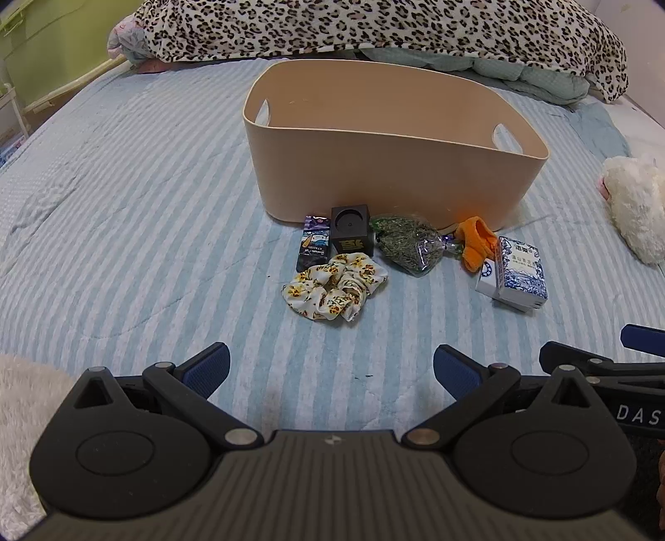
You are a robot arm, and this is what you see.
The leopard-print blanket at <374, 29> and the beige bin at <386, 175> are 23 in apart.
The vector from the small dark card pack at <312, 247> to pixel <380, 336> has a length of 4 in.
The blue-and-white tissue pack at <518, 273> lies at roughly 9 in from the camera.
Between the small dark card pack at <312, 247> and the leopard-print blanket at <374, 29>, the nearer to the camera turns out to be the small dark card pack.
